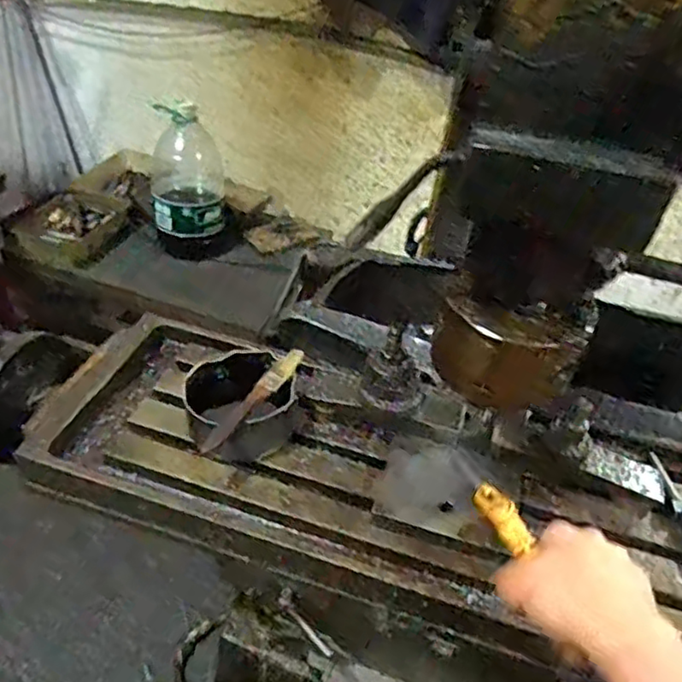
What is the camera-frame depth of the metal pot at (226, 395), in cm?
63.9
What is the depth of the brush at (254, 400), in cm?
60.8
